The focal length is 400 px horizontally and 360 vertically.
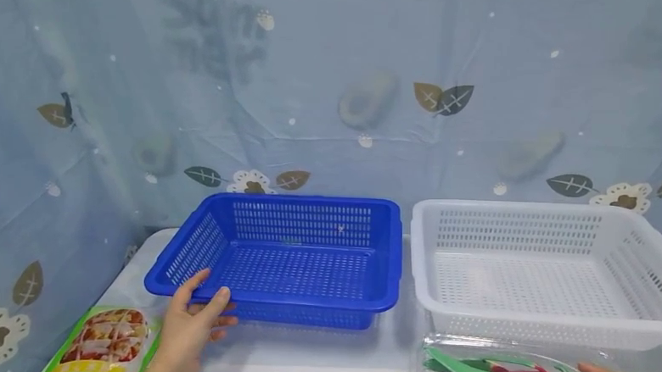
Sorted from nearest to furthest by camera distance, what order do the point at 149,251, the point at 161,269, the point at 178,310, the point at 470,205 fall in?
the point at 178,310
the point at 161,269
the point at 470,205
the point at 149,251

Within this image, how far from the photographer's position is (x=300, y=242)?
2.439ft

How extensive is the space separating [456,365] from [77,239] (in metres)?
0.579

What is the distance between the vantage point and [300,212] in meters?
0.724

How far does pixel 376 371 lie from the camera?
0.503m

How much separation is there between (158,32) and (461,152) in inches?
19.29

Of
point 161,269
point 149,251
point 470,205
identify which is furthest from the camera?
point 149,251

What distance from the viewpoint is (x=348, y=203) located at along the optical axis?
0.700 metres

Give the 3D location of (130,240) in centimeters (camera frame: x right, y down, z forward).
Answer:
(-39.4, 12.0, 77.1)

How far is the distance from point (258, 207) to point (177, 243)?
174mm

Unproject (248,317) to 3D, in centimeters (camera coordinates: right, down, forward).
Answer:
(-12.8, 22.4, 59.6)

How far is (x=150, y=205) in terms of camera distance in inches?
31.02

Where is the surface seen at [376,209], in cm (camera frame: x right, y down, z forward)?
(7.8, 4.7, 69.4)

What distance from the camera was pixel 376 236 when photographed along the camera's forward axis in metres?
0.707

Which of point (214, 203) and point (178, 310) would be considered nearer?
point (178, 310)

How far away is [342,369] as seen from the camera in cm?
50.7

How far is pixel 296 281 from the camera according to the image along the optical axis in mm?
656

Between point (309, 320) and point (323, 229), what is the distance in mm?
202

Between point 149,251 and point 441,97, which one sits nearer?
point 441,97

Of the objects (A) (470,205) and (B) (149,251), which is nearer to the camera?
(A) (470,205)

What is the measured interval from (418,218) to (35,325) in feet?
1.902

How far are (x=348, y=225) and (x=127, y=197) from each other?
1.396 ft

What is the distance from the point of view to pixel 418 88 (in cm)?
59.8
